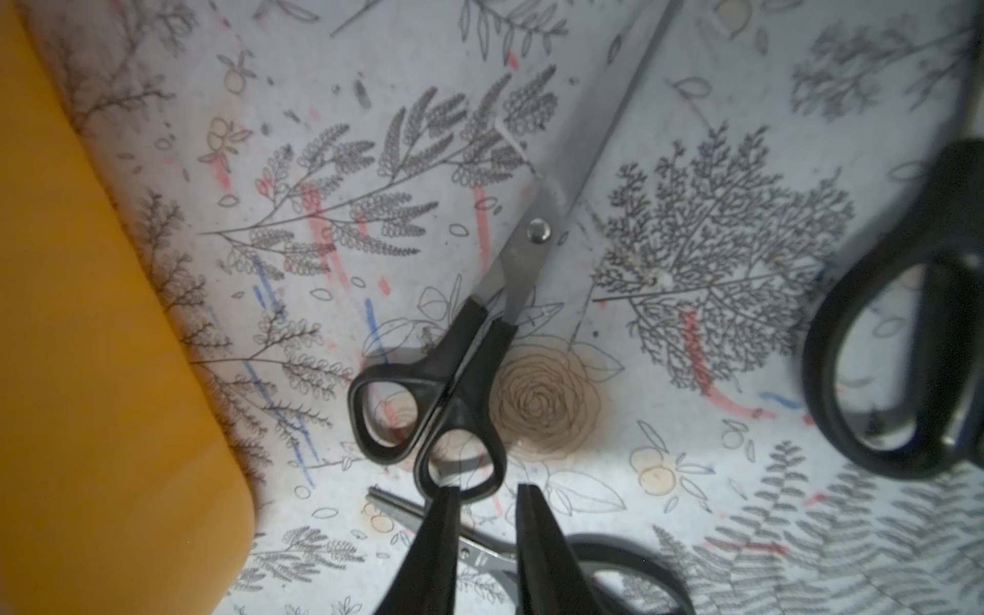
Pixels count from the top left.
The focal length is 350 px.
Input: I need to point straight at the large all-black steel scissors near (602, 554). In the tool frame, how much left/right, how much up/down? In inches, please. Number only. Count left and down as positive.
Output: (-1.5, 1.3)
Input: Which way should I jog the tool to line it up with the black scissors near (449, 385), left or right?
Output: left
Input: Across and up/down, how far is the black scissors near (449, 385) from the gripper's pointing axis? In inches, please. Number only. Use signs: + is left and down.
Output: (0.5, -0.8)
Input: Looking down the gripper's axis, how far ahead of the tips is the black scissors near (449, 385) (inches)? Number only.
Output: 0.9
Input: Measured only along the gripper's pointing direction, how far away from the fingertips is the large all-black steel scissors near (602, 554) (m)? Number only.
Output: 0.006
